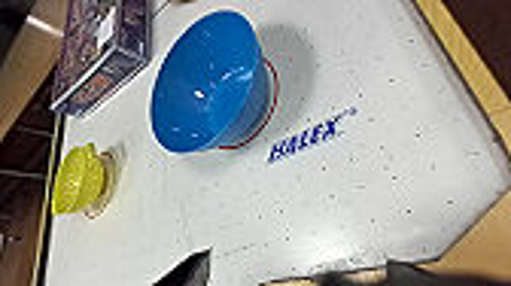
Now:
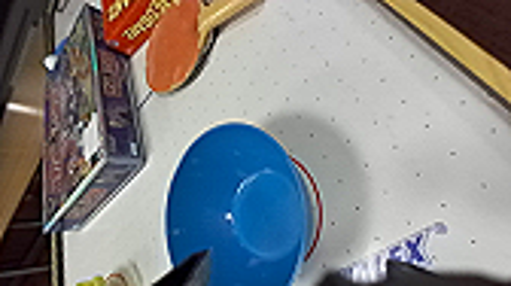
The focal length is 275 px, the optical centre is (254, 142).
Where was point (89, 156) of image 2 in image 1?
[101, 44]
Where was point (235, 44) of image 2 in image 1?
out of view
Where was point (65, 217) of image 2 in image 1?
[71, 99]
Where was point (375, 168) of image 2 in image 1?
[324, 68]
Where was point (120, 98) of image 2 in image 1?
[137, 0]
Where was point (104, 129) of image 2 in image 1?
[119, 22]
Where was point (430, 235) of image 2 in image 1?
[345, 117]
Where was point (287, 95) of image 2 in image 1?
[276, 10]
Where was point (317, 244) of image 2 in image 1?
[266, 125]
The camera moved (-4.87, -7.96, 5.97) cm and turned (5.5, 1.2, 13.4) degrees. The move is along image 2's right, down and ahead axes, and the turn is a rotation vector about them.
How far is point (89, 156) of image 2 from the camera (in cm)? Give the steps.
In image 1: (101, 44)
Lens distortion: small
Without the rotation = (101, 44) rotated by (-5.5, -1.2, -13.4) degrees = (82, 109)
Shift in y = 109 - 156 = -47 px
Pixels from centre = 109 - 142 = -33 px
Depth = (focal length * move down - pixels from centre * move ahead) / shift = (275 * (-7.96) - (-33) * 5.97) / (-47) = (-2189 - (-197.01)) / (-47) = -1991.99 / (-47) = 42.4 cm
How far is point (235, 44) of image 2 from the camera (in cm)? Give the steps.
In image 1: out of view, so can't triangulate
Depth: about 34.3 cm
